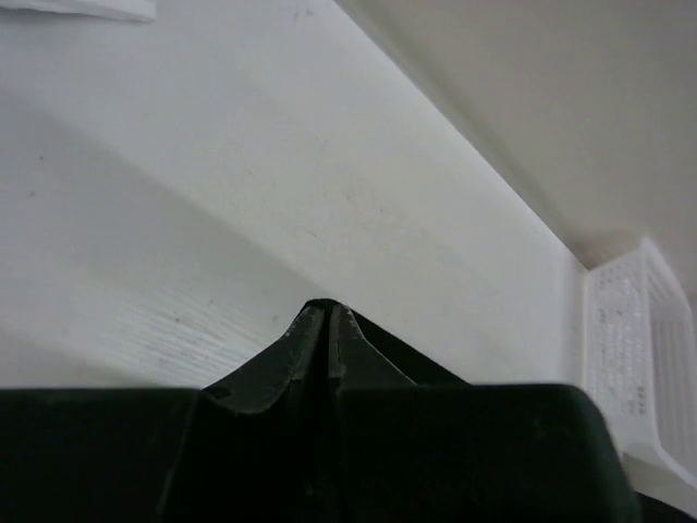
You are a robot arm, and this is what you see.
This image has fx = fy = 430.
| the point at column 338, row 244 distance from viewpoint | 40.4 cm |
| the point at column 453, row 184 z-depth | 54.9 cm |
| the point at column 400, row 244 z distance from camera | 46.0 cm |
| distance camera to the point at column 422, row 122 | 53.2 cm |
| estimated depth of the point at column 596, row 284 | 73.9 cm |
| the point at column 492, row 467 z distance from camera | 3.0 cm |
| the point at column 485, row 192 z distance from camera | 59.4 cm |
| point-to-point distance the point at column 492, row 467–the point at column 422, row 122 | 54.7 cm |
